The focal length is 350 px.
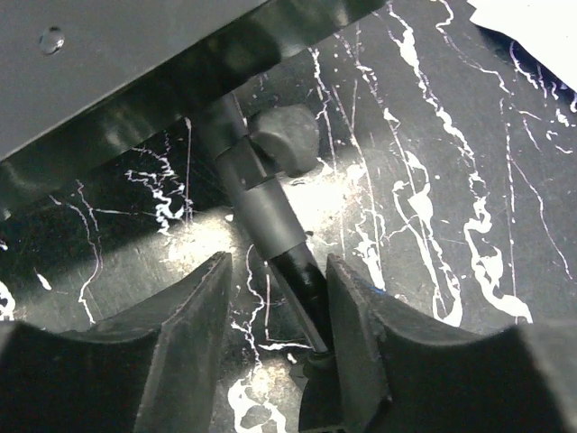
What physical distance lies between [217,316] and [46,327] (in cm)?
11.4

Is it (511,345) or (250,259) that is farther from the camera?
(250,259)

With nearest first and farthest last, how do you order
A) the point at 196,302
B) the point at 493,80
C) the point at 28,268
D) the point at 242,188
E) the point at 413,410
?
the point at 413,410 → the point at 196,302 → the point at 242,188 → the point at 28,268 → the point at 493,80

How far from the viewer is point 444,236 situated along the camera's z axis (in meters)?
0.224

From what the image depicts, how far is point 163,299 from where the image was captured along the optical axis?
0.306 feet

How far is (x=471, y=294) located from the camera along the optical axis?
0.221m

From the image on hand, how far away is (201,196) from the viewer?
0.667 feet

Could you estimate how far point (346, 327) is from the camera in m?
0.108

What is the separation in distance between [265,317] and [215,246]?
0.049 metres

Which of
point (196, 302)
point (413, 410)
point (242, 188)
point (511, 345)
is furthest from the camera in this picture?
point (242, 188)

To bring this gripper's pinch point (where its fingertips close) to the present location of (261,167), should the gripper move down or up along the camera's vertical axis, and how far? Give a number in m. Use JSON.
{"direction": "up", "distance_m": 0.038}

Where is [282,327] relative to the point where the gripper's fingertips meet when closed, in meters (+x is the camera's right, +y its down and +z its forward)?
(0.002, 0.043, 0.050)

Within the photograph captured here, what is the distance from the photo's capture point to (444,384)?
5.1cm

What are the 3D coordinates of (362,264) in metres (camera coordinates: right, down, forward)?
(0.049, 0.027, 0.213)

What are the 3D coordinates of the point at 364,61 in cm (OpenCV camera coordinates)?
(5.5, -10.5, 23.4)

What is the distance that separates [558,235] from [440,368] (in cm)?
25.3

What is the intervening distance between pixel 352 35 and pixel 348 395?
22.1 centimetres

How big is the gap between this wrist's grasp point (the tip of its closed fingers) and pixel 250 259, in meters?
0.056

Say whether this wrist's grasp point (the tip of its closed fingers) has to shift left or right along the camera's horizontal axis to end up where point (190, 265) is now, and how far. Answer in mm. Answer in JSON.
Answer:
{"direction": "left", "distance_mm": 49}

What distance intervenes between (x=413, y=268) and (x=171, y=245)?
145 mm

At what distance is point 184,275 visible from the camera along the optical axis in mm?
195

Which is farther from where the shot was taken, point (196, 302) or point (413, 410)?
point (196, 302)

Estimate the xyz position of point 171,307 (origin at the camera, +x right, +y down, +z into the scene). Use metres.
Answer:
(-0.027, 0.022, 0.087)

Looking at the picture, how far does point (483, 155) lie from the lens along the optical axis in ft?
0.781

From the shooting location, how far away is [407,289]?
0.215 m

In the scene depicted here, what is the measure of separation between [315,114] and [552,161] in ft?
0.570

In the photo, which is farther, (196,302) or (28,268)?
(28,268)
